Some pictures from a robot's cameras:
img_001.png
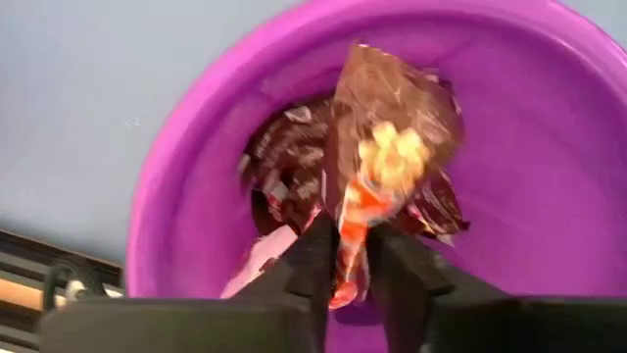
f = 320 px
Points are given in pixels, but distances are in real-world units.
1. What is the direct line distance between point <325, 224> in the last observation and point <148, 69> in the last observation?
0.169 m
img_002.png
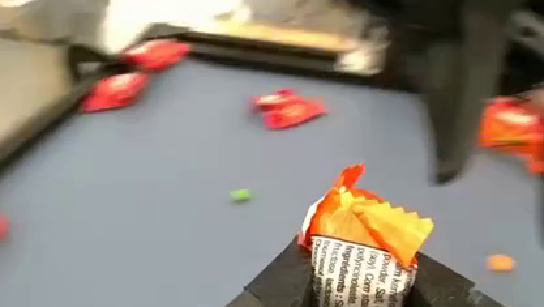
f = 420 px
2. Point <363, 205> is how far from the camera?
0.090 m
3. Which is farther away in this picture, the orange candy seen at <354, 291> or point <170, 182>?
point <170, 182>
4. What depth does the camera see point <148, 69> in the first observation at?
0.196 m
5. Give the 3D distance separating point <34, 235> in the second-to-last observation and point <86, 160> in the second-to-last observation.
0.068 m
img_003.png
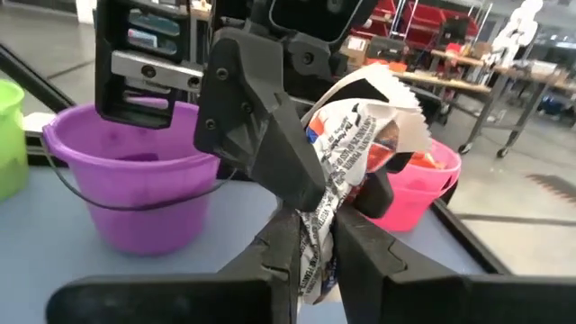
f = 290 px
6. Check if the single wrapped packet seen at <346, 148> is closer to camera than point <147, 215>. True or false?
true
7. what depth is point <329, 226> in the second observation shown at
0.090 m
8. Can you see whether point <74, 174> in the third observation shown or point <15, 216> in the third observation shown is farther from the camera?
point <15, 216> in the third observation shown
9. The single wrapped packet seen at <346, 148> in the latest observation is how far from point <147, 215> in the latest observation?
0.230 m
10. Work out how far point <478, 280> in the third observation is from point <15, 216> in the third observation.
0.446 m
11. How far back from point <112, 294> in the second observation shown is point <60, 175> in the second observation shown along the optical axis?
0.111 m
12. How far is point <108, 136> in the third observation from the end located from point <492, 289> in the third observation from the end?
0.228 m
